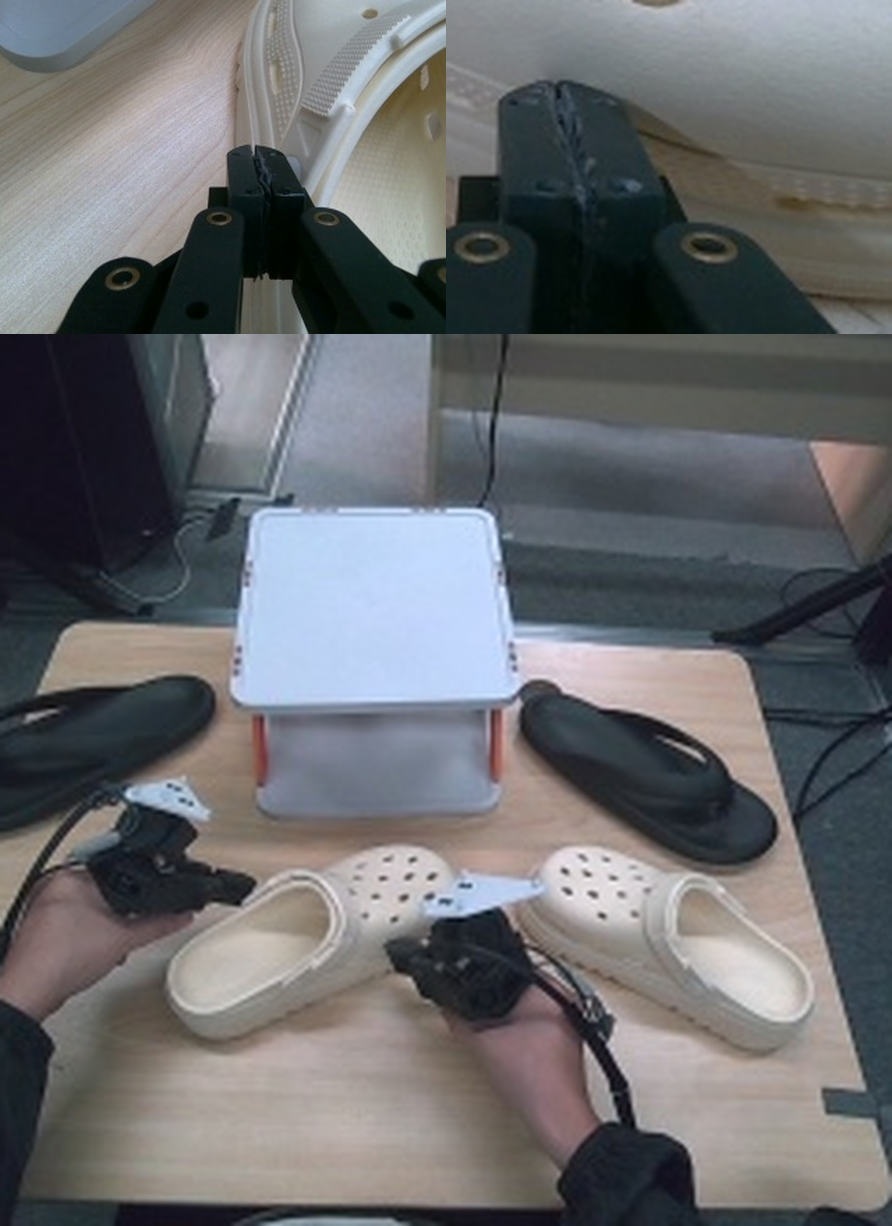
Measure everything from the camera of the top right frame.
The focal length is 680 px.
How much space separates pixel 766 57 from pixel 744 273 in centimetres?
3.3

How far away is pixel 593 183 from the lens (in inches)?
3.09

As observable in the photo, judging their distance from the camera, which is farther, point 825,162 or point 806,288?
point 806,288

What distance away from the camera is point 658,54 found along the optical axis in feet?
0.312

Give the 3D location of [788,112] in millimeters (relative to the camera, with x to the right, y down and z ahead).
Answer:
(15, -7, 95)

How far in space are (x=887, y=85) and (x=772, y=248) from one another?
3.2 centimetres

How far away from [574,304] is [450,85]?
0.175ft

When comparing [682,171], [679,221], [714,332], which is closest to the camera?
[714,332]

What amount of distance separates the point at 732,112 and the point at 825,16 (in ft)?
0.056

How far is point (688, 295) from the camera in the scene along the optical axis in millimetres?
67

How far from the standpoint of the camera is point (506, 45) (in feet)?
0.327

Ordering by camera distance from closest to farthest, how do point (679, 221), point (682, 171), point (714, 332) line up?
point (714, 332), point (679, 221), point (682, 171)

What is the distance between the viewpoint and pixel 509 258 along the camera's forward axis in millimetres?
68

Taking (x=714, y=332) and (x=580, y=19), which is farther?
(x=580, y=19)

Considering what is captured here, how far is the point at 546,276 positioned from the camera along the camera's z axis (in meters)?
0.078

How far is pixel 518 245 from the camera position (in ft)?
0.227

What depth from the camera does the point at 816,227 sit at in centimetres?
10.9

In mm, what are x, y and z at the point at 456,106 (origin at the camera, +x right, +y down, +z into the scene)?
(-39, -11, 120)

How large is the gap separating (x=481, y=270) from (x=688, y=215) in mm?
54

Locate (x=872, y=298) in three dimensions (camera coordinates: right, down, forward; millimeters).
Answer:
(31, 21, 121)

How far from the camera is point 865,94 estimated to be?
0.094m
